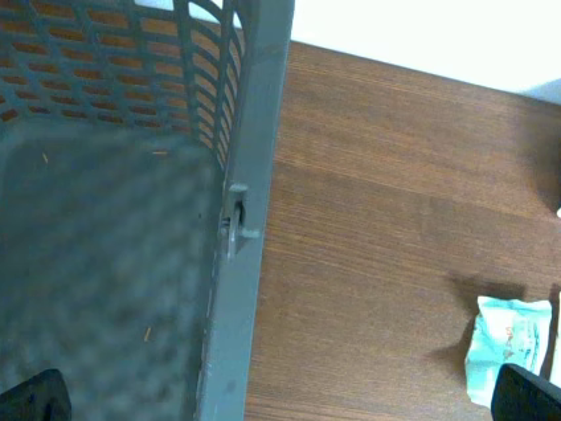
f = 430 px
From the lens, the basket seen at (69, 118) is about forty-three centimetres away.
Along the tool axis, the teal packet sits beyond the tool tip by twenty-eight centimetres.
